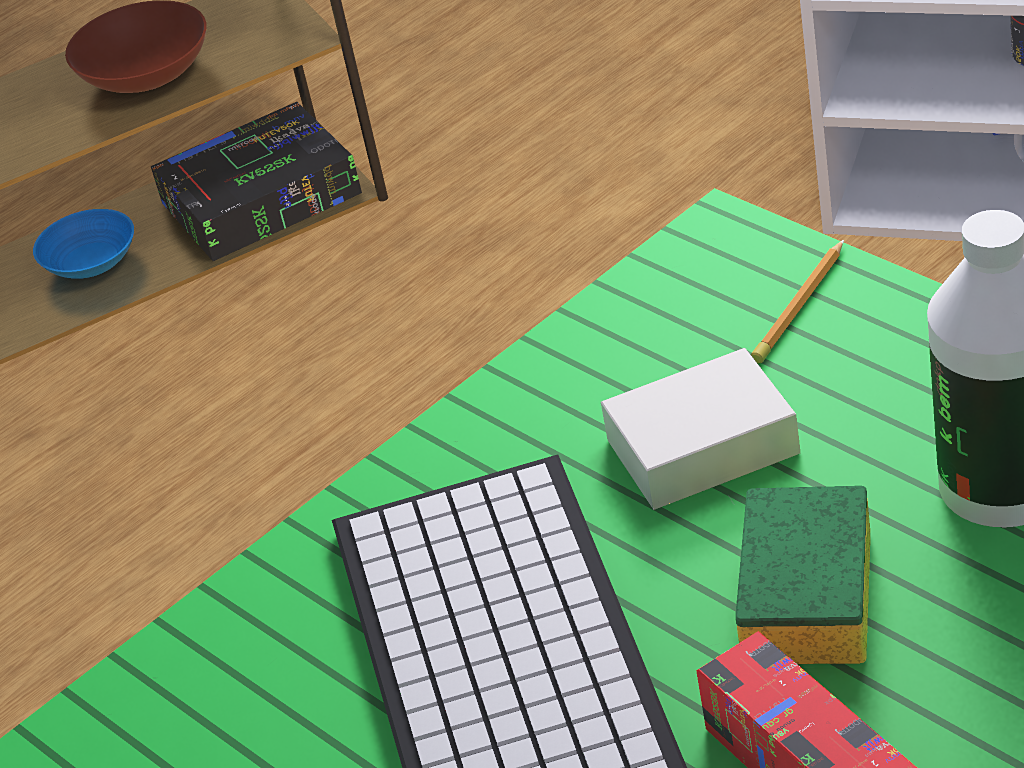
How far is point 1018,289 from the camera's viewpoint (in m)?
1.186

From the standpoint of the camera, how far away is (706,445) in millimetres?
1305

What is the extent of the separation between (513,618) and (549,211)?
1738 millimetres

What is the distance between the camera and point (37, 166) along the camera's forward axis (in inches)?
109.63

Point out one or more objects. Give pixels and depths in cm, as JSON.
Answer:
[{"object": "box", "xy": [700, 428], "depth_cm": 131.6}, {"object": "pencil", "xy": [796, 304], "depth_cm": 141.9}]

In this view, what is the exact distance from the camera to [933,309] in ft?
3.990

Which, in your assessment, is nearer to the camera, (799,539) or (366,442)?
(799,539)

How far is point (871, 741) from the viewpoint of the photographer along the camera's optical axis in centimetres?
111.2

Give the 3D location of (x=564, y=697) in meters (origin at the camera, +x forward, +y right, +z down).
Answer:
(1.200, 0.026, 0.154)

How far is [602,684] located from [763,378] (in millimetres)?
223

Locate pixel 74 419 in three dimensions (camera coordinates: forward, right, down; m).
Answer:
(2.793, -0.502, 0.041)

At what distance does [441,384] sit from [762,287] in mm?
1307

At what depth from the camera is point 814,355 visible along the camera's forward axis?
1393mm

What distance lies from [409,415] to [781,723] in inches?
62.81

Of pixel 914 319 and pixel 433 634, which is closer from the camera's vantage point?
pixel 433 634

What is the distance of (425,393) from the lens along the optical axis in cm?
272.7

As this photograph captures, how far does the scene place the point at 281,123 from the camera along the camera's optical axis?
3.079 meters

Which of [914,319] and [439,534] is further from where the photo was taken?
[914,319]
